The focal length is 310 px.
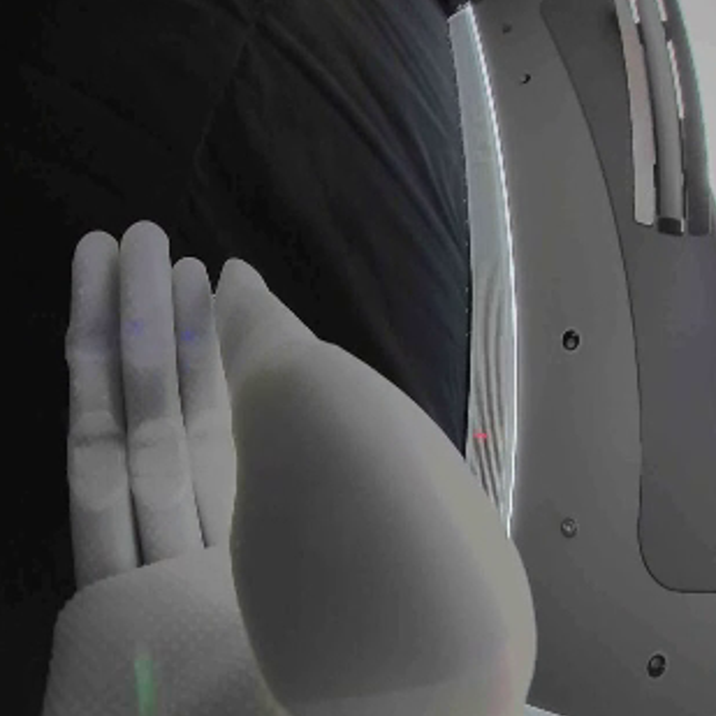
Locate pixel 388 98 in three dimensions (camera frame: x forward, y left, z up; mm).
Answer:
(1149, -151, 867)

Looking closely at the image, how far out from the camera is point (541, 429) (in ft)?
3.94

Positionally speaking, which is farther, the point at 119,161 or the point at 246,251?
the point at 246,251

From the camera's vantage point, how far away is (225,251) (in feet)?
1.91

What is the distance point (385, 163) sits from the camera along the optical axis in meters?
1.08

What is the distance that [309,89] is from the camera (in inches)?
31.58

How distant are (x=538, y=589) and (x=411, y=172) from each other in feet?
4.77

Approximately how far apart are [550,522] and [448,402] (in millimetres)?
593

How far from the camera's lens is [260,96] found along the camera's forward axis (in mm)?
666

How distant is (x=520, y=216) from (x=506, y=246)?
156 millimetres

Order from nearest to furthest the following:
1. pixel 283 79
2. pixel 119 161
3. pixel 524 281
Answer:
pixel 119 161
pixel 283 79
pixel 524 281

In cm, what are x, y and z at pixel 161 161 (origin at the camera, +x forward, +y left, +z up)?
(46.8, 35.9, 30.8)

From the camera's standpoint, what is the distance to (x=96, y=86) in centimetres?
35.7

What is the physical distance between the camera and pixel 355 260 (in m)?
0.90

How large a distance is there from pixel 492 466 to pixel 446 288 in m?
0.66

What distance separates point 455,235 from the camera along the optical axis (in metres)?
1.51

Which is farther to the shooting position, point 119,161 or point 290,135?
point 290,135

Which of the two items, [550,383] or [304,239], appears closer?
[304,239]

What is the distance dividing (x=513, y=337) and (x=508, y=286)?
0.708 feet

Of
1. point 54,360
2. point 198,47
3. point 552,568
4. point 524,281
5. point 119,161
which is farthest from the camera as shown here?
point 524,281

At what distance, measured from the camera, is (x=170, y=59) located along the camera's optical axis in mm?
476

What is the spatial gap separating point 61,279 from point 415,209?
1187 mm

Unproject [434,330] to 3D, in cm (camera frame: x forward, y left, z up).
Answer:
(125.2, -31.0, 9.1)
